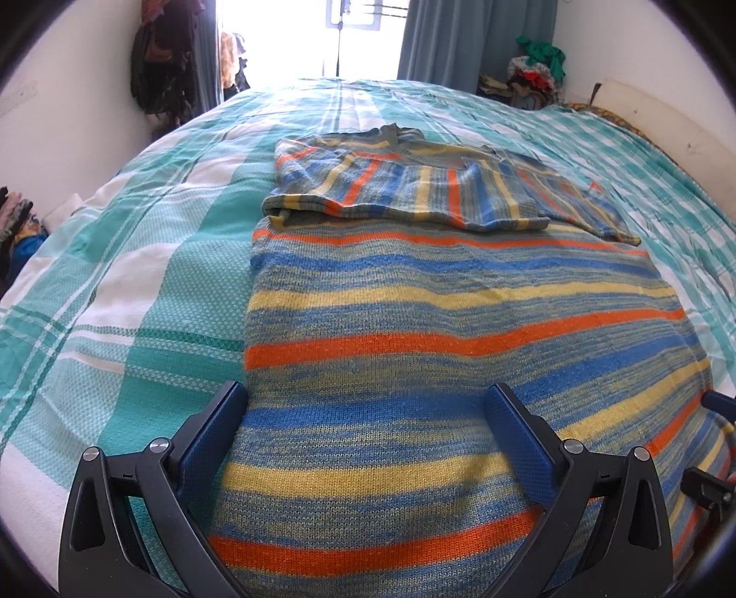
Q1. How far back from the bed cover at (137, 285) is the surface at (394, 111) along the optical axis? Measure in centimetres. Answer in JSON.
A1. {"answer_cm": 32.8}

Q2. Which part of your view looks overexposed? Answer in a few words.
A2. The window at the top

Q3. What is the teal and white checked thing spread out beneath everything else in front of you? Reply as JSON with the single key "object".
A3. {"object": "bed cover"}

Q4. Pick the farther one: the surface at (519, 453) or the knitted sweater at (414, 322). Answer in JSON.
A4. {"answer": "knitted sweater at (414, 322)"}

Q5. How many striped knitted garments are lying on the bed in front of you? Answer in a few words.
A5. Just one

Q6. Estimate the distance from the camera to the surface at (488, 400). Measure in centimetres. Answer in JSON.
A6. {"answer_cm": 9.7}

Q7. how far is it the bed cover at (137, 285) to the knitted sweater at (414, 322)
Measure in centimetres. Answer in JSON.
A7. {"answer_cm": 16.3}

